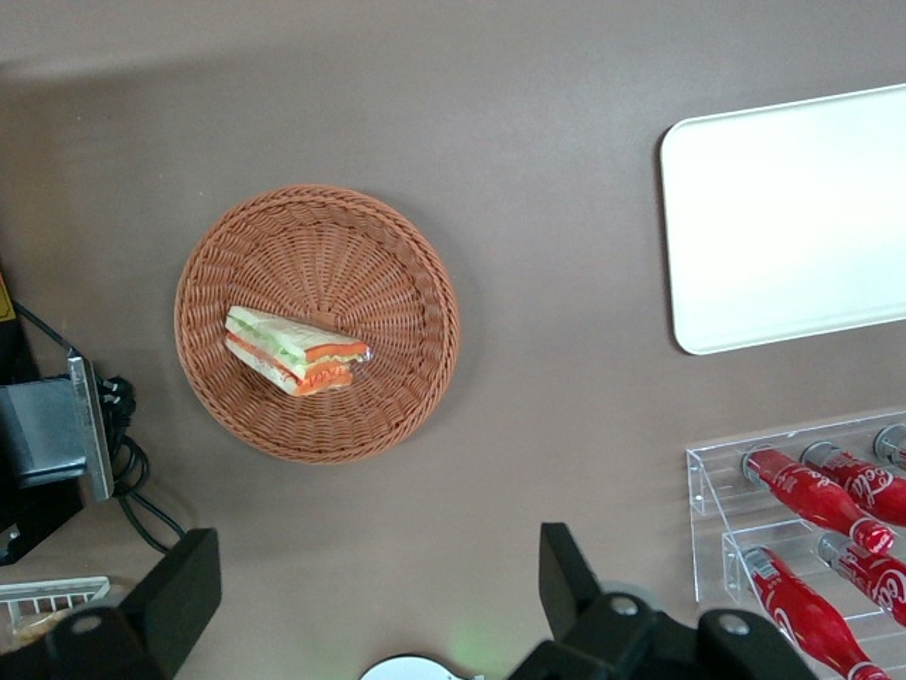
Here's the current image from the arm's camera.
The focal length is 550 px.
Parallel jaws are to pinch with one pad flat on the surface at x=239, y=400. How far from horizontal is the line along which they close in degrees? 40°
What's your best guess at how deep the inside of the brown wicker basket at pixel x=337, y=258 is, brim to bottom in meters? 0.050 metres
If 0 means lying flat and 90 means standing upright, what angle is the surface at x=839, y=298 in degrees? 0°
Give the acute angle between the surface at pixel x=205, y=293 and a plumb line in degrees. 36°
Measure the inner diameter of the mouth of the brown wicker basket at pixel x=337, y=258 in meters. 0.275 metres
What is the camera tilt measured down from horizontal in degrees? 79°
